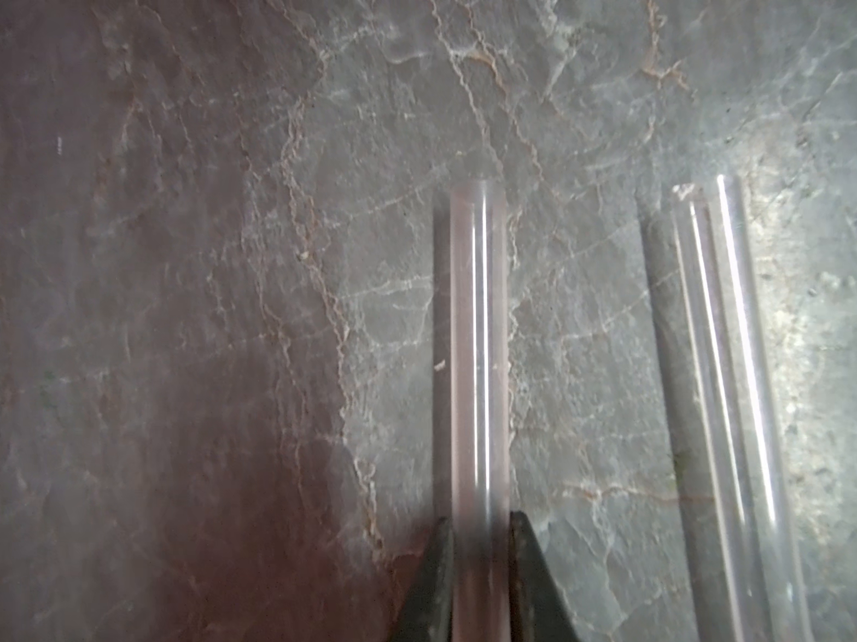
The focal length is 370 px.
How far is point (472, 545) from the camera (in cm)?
9.7
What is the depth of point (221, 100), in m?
0.125
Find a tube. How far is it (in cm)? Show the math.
Location: (479, 201)
Edge pixels: (452, 418), (507, 417)
Span in pixels = √((507 − 452)² + (418 − 417)²) = 55 px
Real span ≈ 1.5 cm
Distance from the camera = focal length × real span / span in pixels = 370 × 1.5 / 55 = 10.1 cm
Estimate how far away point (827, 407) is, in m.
0.091
